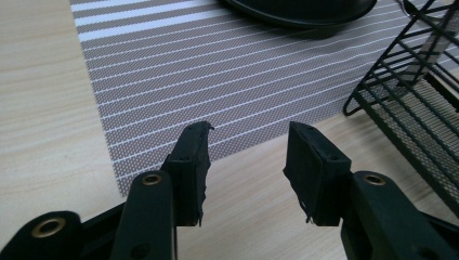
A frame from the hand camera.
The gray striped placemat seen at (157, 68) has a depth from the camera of 21 centimetres.
